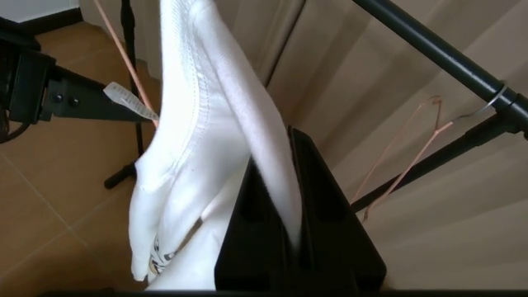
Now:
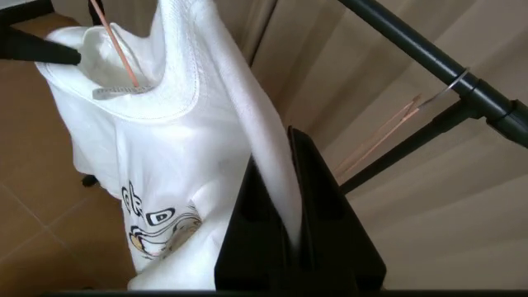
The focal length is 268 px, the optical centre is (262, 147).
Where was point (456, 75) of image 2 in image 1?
[494, 90]
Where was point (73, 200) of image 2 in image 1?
[95, 202]
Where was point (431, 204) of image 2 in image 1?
[454, 216]
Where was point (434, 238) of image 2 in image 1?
[455, 251]
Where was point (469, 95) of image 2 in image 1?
[507, 110]
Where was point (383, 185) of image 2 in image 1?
[402, 195]
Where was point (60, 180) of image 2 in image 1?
[83, 182]
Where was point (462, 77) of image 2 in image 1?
[501, 94]
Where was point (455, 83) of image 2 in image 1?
[495, 100]
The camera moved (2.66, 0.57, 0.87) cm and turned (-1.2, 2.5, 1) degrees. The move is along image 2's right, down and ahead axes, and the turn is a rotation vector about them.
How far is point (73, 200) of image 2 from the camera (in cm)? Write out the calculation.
In image 1: (95, 202)
Lens distortion: small
Without the rotation = (95, 202) rotated by (1.2, -2.5, -1) degrees = (80, 201)
Parallax in x = 80 - 73 = 7 px, too small to triangulate
Depth ≈ 113.2 cm
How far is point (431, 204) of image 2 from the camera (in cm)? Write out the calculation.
In image 1: (454, 216)
Lens distortion: small
Without the rotation = (454, 216) rotated by (1.2, -2.5, -1) degrees = (437, 205)
Parallax in x = 437 - 431 = 6 px, too small to triangulate
Depth ≈ 94.3 cm
